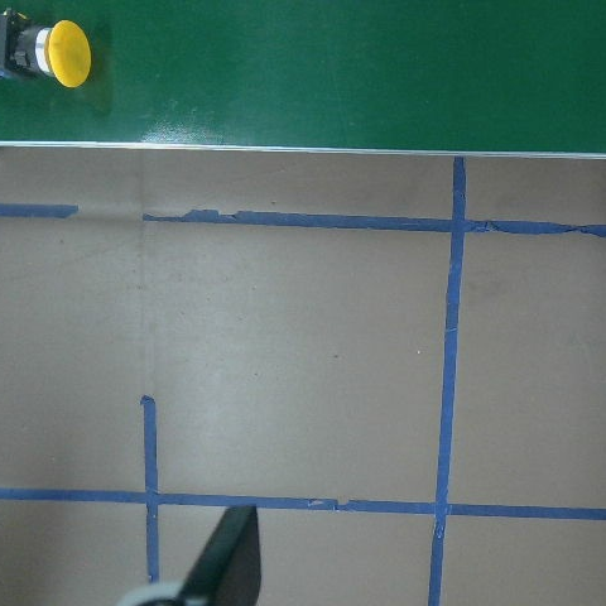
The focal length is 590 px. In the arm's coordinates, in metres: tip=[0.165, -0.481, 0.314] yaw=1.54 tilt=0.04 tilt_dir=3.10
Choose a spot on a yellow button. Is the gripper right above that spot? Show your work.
Yellow button: pixel (68, 47)
Where the gripper would land: (406, 344)
Error right in the picture ≈ -0.210 m
Error up in the picture ≈ 0.208 m
Picture right, in the arm's axes = (cos(yaw), sin(yaw)) = (cos(1.54), sin(1.54)) = (0.031, 1.000)
Picture up, in the arm's axes = (-sin(yaw), cos(yaw)) = (-1.000, 0.031)
Move = error right * picture right + error up * picture up = -0.210 * (0.031, 1.000) + 0.208 * (-1.000, 0.031) = (-0.215, -0.204) m
New position = tip + move = (0.165, -0.481) + (-0.215, -0.204) = (-0.050, -0.685) m
Distance to move = sqrt((-0.215)^2 + (-0.204)^2) = 0.296 m
Lined up (within 0.02 m)? 0.296 >= 0.02, so no
